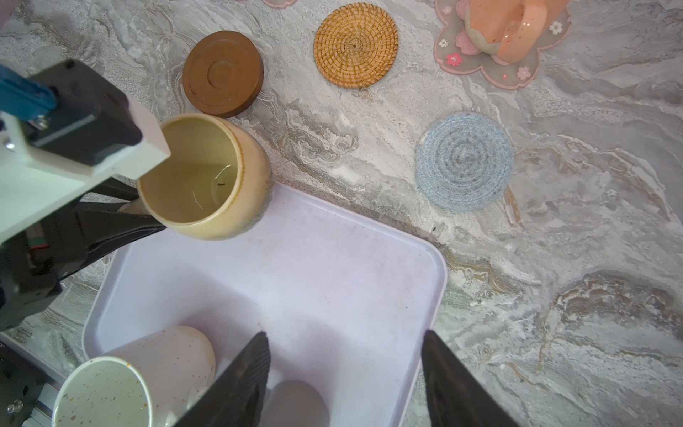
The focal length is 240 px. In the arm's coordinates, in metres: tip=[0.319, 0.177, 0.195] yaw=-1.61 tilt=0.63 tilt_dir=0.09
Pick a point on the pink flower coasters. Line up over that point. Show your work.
Pink flower coasters: at (453, 45)
Going straight down, the gripper lands at: (358, 285)
Gap right in the image ≈ 0.118 m
Gap up in the image ≈ 0.269 m
Image right, in the arm's axes = (cos(yaw), sin(yaw)) = (cos(-1.61), sin(-1.61)) = (-0.039, -0.999)
Image up, in the arm's axes = (-sin(yaw), cos(yaw)) = (0.999, -0.039)
Move = gap right × image right + gap up × image up = 0.118 × (-0.039, -0.999) + 0.269 × (0.999, -0.039) = (0.264, -0.128) m
New position = tip + move = (0.319, 0.177) + (0.264, -0.128) = (0.583, 0.049) m
Distance to move = √(0.264² + (-0.128)²) = 0.293 m
Lined up to begin with (within 0.02 m)? 0.293 ≥ 0.02, so no
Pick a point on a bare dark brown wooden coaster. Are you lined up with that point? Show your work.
Bare dark brown wooden coaster: at (222, 72)
Going straight down, the gripper lands at: (358, 285)
Gap right in the image ≈ -0.179 m
Gap up in the image ≈ 0.253 m
Image right, in the arm's axes = (cos(yaw), sin(yaw)) = (cos(-1.61), sin(-1.61)) = (-0.039, -0.999)
Image up, in the arm's axes = (-sin(yaw), cos(yaw)) = (0.999, -0.039)
Move = gap right × image right + gap up × image up = -0.179 × (-0.039, -0.999) + 0.253 × (0.999, -0.039) = (0.260, 0.169) m
New position = tip + move = (0.319, 0.177) + (0.260, 0.169) = (0.579, 0.346) m
Distance to move = √(0.260² + 0.169²) = 0.310 m
Lined up (within 0.02 m)? 0.310 ≥ 0.02, so no
